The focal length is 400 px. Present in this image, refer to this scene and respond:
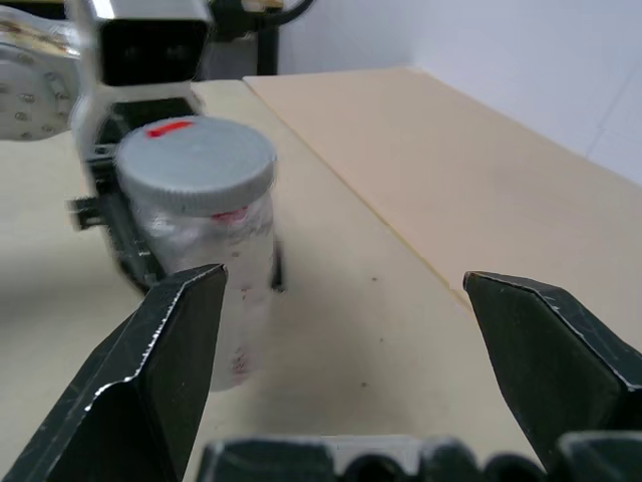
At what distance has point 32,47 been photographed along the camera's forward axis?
19.8 centimetres

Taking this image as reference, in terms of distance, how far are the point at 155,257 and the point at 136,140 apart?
4.0 centimetres

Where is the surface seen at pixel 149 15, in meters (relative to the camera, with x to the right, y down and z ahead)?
(-0.061, -0.082, 0.144)

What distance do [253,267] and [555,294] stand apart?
0.099 metres

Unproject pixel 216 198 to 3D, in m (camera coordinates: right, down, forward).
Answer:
(-0.029, -0.012, 0.116)

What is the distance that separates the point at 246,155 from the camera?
0.425 feet

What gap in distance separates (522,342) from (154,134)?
12.6cm

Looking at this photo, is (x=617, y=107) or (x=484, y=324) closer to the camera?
(x=484, y=324)

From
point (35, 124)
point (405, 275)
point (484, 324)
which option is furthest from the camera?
point (405, 275)

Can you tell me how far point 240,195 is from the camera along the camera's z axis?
0.121 metres

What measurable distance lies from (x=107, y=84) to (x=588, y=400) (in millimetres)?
189

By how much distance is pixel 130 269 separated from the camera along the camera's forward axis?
0.483 feet

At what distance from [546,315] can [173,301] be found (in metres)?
0.067

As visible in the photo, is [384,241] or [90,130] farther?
[384,241]

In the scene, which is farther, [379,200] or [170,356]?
[379,200]

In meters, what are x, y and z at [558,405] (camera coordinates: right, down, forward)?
(0.042, 0.029, 0.068)

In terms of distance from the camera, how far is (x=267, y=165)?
0.127 meters

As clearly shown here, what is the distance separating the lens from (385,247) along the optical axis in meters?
0.388

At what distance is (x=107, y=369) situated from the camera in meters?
0.058

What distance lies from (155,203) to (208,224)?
0.016 metres

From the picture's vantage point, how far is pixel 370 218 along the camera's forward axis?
42.2cm

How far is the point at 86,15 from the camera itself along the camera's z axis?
5.68 inches

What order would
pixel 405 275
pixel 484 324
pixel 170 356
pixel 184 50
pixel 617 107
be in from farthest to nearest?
pixel 617 107 > pixel 405 275 > pixel 184 50 > pixel 484 324 > pixel 170 356
